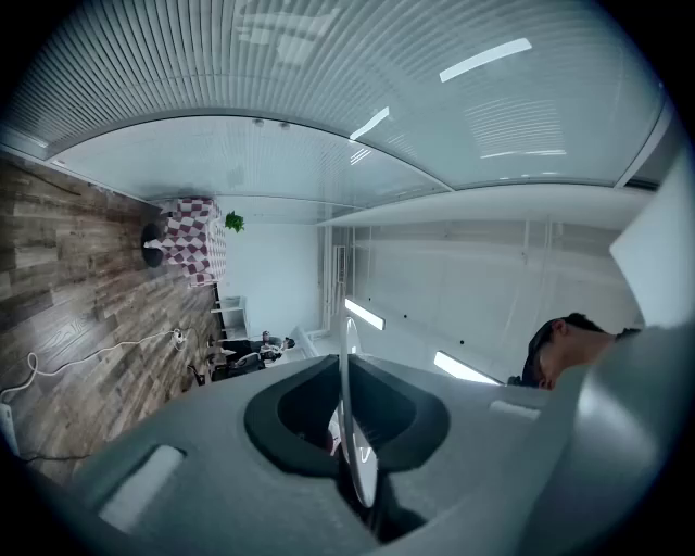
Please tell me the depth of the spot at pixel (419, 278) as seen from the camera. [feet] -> around 8.6 feet
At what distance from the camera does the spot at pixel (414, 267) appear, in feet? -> around 8.9 feet
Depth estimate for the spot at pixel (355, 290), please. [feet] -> around 14.1 feet
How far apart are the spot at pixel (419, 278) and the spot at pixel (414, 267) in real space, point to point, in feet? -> around 0.7 feet
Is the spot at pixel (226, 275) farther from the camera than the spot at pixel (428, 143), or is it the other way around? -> the spot at pixel (226, 275)
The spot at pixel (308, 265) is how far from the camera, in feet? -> around 14.2 feet
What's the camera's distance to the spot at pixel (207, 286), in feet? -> around 9.2 feet
